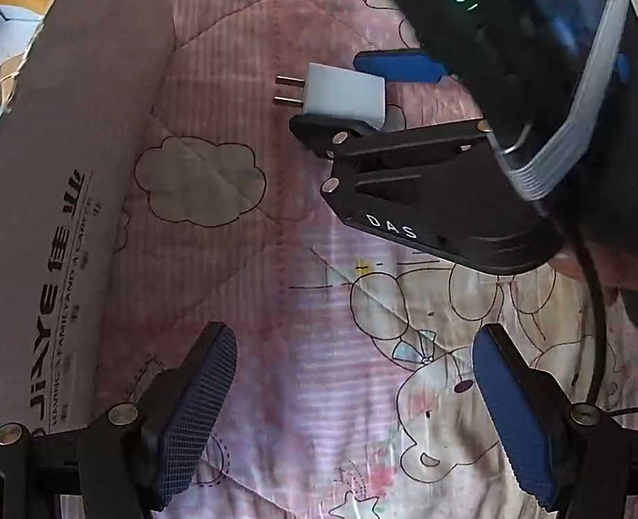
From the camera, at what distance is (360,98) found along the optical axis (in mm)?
203

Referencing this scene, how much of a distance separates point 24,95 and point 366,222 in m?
0.115

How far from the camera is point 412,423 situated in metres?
0.212

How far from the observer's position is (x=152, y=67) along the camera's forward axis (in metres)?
0.178

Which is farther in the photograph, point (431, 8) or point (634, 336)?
point (634, 336)

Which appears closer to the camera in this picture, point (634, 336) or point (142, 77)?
point (142, 77)

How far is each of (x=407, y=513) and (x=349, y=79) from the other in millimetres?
238

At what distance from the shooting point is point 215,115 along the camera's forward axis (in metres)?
0.207

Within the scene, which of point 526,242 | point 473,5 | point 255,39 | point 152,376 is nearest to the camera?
point 473,5

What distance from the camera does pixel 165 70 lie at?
20.2 centimetres

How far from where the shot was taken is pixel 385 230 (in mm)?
141

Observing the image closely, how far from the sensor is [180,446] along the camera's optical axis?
0.084 m

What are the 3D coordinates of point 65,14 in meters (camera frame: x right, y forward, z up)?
(-0.071, 0.086, 0.064)

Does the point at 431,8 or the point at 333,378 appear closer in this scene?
the point at 431,8

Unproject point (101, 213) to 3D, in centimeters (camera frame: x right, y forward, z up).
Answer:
(-9.1, 16.0, 1.7)

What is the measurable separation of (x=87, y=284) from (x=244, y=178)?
0.093 metres

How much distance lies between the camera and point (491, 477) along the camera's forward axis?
217 millimetres

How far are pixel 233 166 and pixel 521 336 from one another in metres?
0.188

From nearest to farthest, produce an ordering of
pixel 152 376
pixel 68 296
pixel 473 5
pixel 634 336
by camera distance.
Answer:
pixel 473 5
pixel 68 296
pixel 152 376
pixel 634 336

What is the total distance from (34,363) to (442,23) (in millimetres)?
149

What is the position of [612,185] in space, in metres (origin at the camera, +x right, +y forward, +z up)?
(0.067, 0.080, 0.016)

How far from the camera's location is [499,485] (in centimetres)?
21.7

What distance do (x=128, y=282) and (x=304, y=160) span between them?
108 mm
